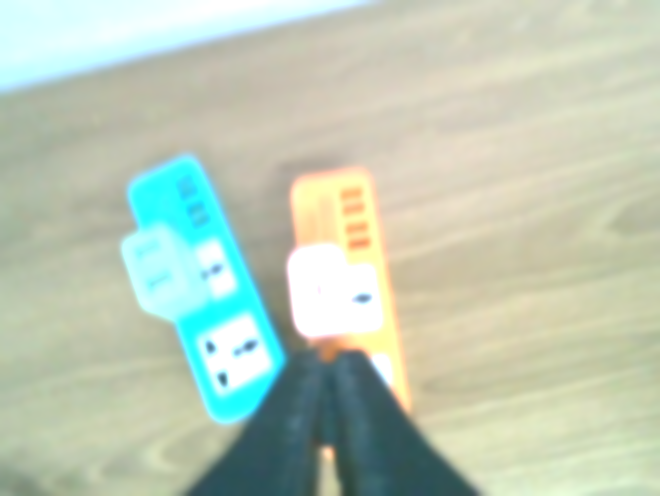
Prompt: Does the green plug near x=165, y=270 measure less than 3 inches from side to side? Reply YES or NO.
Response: YES

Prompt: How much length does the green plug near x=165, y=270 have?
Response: 2.0 inches

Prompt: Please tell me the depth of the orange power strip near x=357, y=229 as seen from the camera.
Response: 11.3 inches

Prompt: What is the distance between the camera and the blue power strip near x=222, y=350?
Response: 10.5 inches

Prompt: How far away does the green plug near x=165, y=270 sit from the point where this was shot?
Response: 9.4 inches

